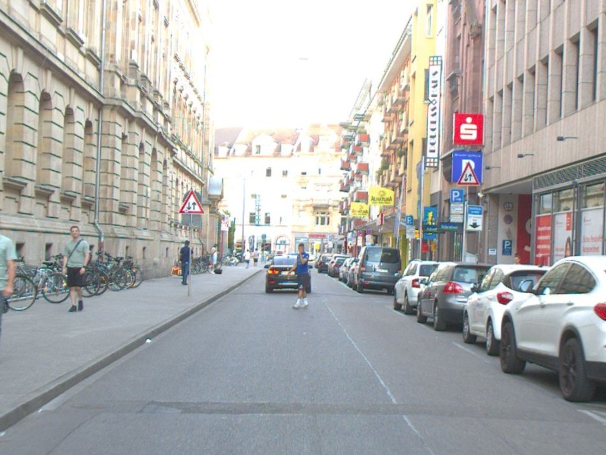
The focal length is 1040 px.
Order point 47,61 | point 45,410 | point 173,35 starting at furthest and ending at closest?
point 173,35
point 47,61
point 45,410

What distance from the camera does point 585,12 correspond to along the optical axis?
28635mm

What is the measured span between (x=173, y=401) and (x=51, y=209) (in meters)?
22.2

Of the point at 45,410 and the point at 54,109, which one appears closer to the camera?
the point at 45,410

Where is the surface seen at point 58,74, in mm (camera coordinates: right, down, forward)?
(-7438, -4441, 31676)

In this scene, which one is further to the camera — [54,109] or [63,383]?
[54,109]

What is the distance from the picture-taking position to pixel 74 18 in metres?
35.1

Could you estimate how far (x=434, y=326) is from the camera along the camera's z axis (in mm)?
24388

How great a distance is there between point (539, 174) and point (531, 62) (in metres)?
3.92

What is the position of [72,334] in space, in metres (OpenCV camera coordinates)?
(-3.96, 1.75, 17.82)

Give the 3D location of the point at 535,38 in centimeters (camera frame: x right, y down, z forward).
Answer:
(760, -587, 3381)

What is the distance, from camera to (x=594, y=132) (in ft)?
89.0

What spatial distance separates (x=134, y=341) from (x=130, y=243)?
25766mm

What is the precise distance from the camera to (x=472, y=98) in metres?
44.6

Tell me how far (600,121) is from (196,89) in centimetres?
5644

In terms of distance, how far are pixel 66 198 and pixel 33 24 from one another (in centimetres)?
624

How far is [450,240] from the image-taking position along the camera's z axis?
165ft

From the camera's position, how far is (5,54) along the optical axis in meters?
26.5

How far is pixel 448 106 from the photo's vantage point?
50552mm

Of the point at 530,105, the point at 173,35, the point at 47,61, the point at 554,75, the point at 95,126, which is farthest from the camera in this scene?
the point at 173,35

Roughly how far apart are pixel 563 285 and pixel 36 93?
68.4ft

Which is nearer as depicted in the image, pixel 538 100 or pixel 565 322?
pixel 565 322

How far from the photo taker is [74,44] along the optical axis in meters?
34.3
